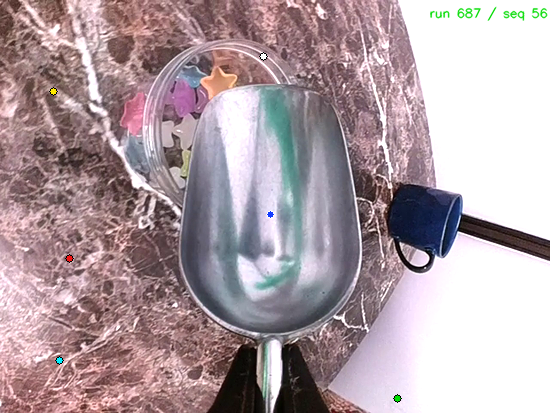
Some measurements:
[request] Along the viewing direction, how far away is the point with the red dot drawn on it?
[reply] 5.5in.
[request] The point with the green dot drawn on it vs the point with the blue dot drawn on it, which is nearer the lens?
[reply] The point with the blue dot drawn on it.
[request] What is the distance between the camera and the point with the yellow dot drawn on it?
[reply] 4.5in.
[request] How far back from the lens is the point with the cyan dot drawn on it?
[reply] 5.6in.
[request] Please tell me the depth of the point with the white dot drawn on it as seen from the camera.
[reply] 7.5in.
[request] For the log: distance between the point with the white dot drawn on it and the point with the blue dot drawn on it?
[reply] 5.8in.
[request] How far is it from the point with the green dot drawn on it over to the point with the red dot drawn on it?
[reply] 21.1in.
